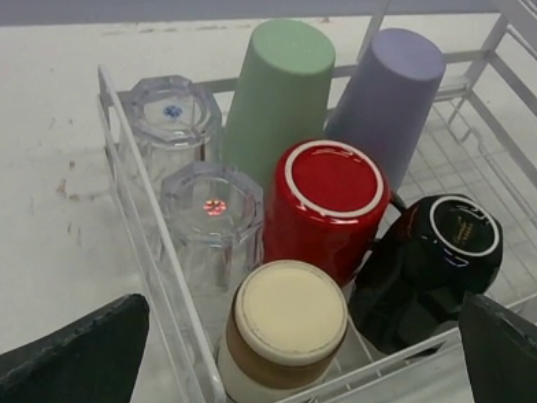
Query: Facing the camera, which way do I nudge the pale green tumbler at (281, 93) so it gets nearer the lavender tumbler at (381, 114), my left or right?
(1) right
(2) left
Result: (2)
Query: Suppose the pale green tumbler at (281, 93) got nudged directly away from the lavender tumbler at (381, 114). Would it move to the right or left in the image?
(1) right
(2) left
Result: (2)
